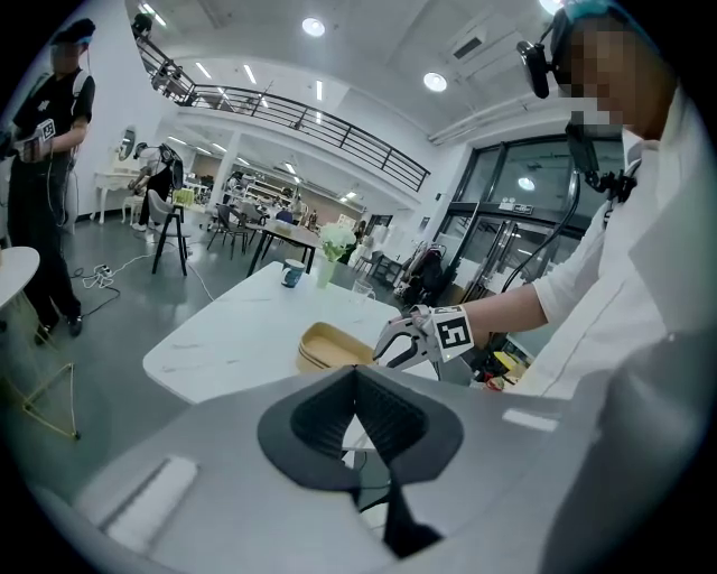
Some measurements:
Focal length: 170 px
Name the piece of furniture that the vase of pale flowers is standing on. A white table
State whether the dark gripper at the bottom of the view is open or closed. Open
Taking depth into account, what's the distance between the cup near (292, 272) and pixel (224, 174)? 4.34 metres
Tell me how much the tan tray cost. I can't tell what the tray cost from a photo.
